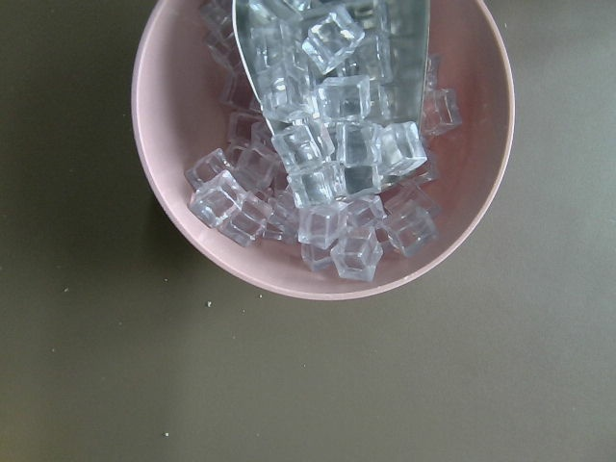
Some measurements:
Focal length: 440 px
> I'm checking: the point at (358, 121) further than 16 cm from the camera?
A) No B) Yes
B
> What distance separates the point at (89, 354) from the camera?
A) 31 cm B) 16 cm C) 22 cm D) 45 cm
A
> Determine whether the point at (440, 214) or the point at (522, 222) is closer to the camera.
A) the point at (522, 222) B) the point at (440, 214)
B
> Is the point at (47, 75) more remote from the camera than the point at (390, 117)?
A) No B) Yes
B
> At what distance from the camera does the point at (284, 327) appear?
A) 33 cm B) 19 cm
A
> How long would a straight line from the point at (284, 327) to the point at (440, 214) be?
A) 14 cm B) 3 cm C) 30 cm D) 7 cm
A
